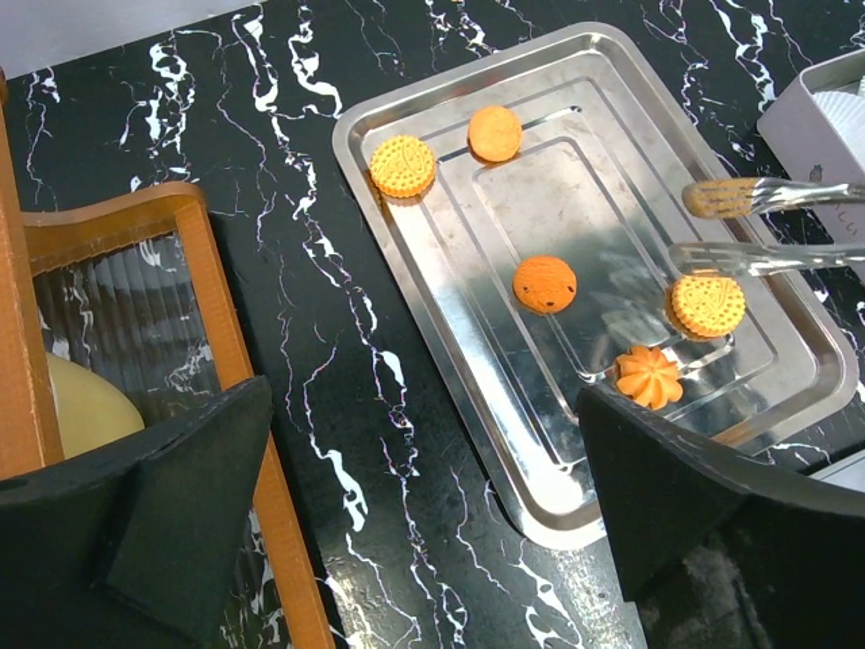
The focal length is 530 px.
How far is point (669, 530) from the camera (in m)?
0.096
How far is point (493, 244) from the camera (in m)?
0.382
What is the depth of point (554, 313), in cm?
36.6
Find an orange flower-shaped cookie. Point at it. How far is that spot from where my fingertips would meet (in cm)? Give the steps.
Where the fingertips would meet: at (427, 398), depth ≈ 14.9 cm
Orange flower-shaped cookie: at (646, 375), depth ≈ 34.1 cm
Forward = object depth - fingertip depth = 34.1 - 14.9 = 19.2 cm
Right of the fingertips ≈ 14.0 cm
Down from the fingertips ≈ 1.0 cm
Distance = sqrt(forward^2 + right^2 + down^2) = sqrt(19.2^2 + 14.0^2 + 1.0^2) = 23.8 cm
